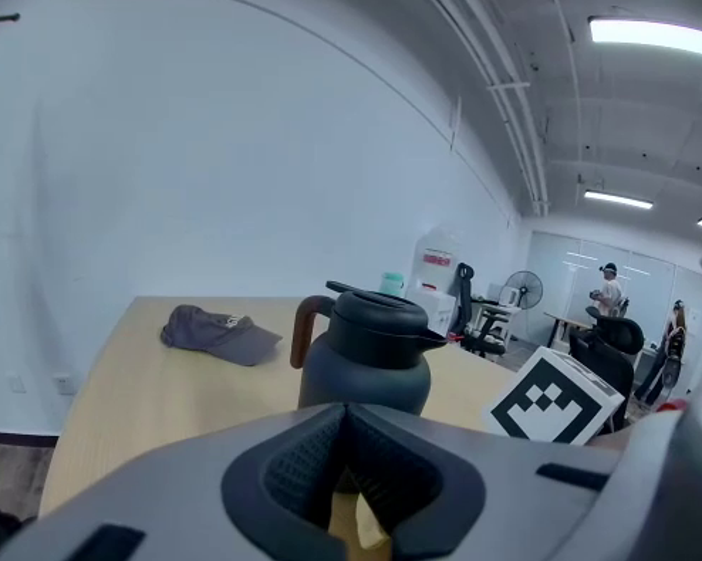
Question: The limp grey cap at column 219, row 333 — depth in centimeters? Format: JSON
Answer: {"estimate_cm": 41.6}

Question: What is the true 3D distance from the limp grey cap at column 219, row 333 to the surface at column 242, row 439 in centimeters? Format: JSON
Answer: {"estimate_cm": 43.4}

Question: Please compute the straight-line distance between the surface at column 486, row 314 and the surface at column 245, row 149. Measure in centimeters. Format: JSON
Answer: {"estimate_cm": 269.1}

Question: Need depth of the surface at column 282, row 199 from the camera. Measure in centimeters. Format: JSON
Answer: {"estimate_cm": 90.9}

Question: Say how far the surface at column 282, row 161 is from the surface at column 327, row 188. Measure in centimeters. Format: JSON
Answer: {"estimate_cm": 25.9}

